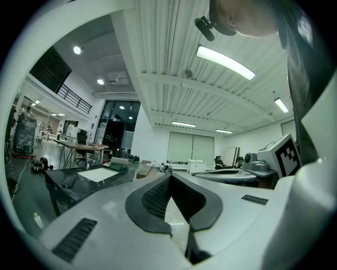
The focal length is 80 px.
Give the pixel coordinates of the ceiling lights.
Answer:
[224,62]

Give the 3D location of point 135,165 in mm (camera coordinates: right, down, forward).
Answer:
(-1839, 1689, 3856)

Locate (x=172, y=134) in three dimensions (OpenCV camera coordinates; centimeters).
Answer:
(16.0, 0.4, 547.2)

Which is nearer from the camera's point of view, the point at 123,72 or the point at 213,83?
the point at 213,83

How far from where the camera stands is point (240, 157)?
3.468 m

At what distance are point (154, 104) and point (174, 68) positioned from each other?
1726 millimetres

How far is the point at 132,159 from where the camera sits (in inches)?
174.18

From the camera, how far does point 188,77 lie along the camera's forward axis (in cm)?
131.0

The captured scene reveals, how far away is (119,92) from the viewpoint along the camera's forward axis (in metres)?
5.012

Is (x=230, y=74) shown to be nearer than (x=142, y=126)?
Yes

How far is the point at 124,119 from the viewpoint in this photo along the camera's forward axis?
17.977 feet

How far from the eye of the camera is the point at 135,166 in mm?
3756

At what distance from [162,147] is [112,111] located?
5021 millimetres

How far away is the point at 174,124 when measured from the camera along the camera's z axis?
205.98 inches

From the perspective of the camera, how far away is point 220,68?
1242mm

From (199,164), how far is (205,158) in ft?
4.758

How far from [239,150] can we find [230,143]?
105.7 cm

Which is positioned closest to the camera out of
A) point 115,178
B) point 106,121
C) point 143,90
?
point 115,178
